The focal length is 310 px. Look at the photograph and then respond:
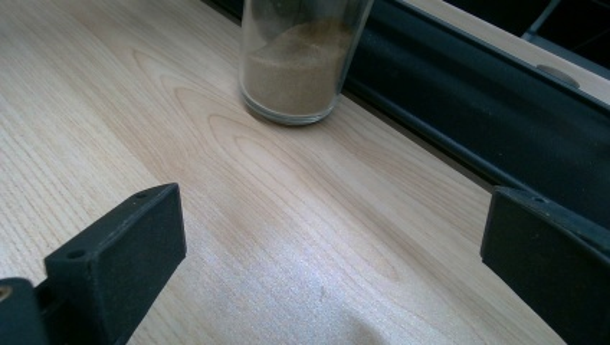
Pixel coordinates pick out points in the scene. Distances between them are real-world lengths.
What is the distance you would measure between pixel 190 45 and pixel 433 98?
17.7 cm

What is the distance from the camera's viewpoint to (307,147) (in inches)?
6.83

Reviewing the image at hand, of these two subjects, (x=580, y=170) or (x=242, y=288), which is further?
(x=580, y=170)

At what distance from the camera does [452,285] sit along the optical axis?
0.135m

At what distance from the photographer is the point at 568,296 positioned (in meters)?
0.063

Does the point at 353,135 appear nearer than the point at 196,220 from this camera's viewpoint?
No

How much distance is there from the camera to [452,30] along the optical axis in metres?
0.325

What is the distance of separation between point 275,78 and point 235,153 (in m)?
0.042

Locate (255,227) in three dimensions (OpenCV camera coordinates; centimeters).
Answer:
(-2.1, 2.3, 13.2)

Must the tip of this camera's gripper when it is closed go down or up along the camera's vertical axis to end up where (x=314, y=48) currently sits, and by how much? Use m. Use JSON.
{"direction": "up", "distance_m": 0.064}

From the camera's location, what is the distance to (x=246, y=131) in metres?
0.171

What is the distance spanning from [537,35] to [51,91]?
1943mm

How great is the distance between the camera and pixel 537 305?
0.071 meters

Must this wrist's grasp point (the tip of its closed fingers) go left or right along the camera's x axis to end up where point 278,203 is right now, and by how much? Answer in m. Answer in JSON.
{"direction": "left", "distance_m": 0.021}

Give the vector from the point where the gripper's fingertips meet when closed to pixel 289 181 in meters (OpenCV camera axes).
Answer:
(-0.016, -0.002, 0.041)

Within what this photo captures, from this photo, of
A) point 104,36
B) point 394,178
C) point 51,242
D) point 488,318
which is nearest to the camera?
point 51,242

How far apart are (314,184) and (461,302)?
82 mm

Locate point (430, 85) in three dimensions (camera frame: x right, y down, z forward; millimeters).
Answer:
(97, -67, 240)

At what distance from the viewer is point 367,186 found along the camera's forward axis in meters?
0.164

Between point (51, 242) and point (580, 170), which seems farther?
point (580, 170)

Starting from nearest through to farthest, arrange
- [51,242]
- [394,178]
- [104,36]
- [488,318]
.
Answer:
[51,242] → [488,318] → [394,178] → [104,36]

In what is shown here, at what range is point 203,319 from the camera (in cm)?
10.3

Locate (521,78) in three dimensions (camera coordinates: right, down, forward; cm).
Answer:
(20.3, -8.8, 28.9)

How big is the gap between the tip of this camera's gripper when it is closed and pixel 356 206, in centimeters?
4.5

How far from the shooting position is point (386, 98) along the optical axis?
0.669 ft

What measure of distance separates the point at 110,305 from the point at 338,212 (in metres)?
0.104

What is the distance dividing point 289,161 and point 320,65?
0.050m
